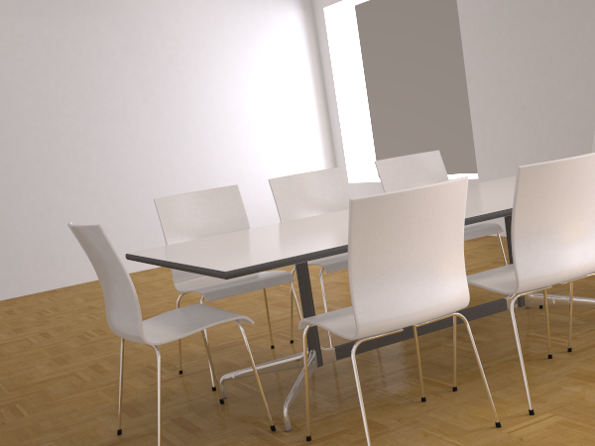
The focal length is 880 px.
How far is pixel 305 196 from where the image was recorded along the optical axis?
4986mm

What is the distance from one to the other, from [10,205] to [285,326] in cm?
416

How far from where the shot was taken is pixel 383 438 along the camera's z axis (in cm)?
321

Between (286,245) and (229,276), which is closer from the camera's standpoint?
(229,276)

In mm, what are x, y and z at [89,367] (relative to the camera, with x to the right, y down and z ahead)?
(-1199, 836, 5136)

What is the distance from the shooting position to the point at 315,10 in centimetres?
988

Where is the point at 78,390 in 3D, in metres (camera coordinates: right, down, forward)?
(-1.14, 0.88, 4.65)

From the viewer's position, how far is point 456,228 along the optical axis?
303 cm

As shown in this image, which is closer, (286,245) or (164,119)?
(286,245)

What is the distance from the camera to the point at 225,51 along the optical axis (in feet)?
31.1

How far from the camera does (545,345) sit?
4.09 metres

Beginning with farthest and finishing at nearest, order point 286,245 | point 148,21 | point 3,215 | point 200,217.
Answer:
point 148,21 → point 3,215 → point 200,217 → point 286,245

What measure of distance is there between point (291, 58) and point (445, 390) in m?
6.70

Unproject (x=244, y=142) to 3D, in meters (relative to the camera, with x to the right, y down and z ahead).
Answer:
(-0.57, -0.87, 9.59)

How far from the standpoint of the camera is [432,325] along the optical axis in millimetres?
4175

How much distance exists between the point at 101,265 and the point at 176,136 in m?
5.97

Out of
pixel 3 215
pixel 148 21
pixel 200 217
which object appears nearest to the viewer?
pixel 200 217

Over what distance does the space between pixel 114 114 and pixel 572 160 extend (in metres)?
6.50

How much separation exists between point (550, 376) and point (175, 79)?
6.43m

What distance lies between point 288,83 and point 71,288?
324 cm

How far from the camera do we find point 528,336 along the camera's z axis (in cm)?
429

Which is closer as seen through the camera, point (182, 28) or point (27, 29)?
point (27, 29)

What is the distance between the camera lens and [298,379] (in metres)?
3.65
